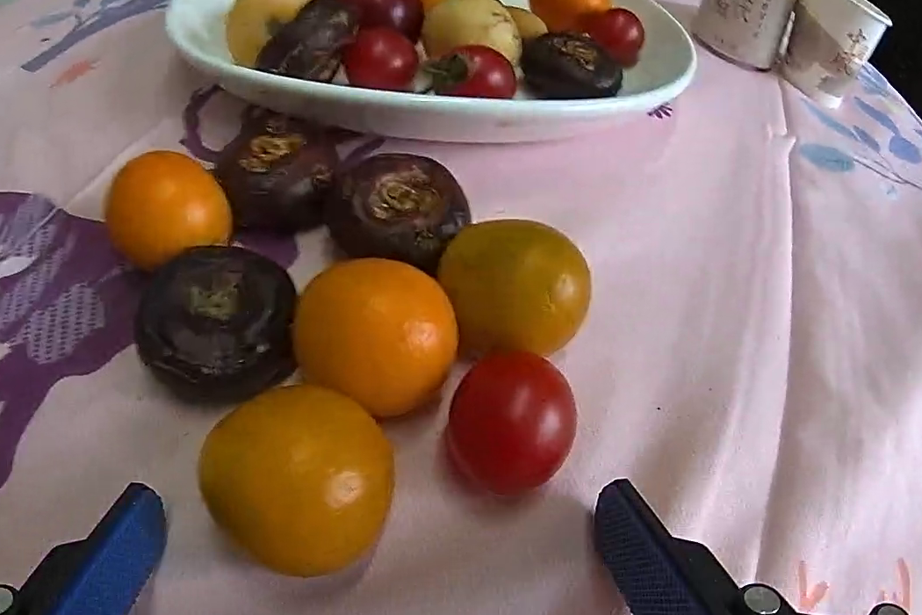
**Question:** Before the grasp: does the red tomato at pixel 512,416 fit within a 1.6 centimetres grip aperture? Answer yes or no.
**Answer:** No

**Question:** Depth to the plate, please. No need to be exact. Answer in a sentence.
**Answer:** The range from the camera to the plate is 22 centimetres.

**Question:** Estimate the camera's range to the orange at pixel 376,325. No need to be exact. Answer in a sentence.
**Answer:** The camera is separated from the orange at pixel 376,325 by 11 centimetres.

